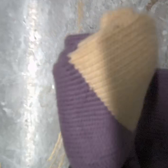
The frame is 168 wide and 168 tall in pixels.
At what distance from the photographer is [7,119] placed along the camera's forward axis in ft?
0.374

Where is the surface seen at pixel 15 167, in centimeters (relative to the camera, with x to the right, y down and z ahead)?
(-4.6, 5.2, 11.5)

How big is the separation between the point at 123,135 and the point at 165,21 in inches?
3.38

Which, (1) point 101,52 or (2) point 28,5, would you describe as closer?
(1) point 101,52

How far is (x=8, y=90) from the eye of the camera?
0.371ft

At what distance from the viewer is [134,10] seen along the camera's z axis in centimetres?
10.7

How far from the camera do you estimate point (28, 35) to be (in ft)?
0.363

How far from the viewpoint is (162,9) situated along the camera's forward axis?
0.106m

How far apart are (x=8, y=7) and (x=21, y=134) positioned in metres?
0.082

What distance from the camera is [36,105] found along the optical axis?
11.3 cm

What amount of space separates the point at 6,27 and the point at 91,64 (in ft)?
0.277

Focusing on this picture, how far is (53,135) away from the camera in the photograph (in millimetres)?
113

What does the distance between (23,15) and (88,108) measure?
0.277 ft

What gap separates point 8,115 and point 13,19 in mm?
62

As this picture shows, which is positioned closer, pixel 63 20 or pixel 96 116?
pixel 96 116

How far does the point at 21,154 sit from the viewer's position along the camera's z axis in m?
0.115

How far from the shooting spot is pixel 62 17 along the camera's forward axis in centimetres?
10.9

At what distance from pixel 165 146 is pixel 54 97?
0.079 metres

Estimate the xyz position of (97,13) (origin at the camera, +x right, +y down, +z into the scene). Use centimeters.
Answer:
(0.9, -4.7, 10.8)

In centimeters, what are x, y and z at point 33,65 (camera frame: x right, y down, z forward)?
(-3.5, -1.2, 11.2)
